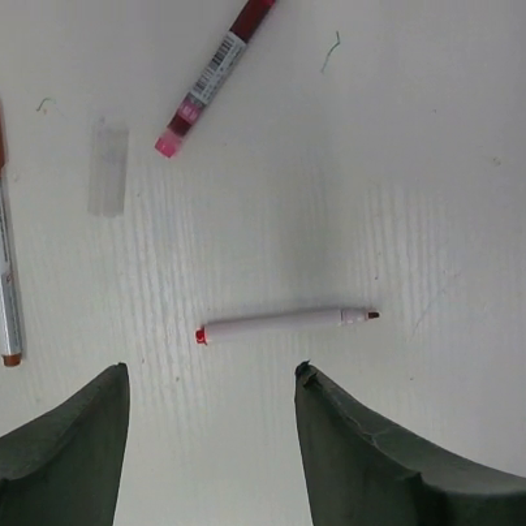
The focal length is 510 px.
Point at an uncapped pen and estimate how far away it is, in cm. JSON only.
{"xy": [285, 322], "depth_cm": 24.7}
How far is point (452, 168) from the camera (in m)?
0.218
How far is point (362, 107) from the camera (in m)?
0.218
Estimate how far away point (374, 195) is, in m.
0.227
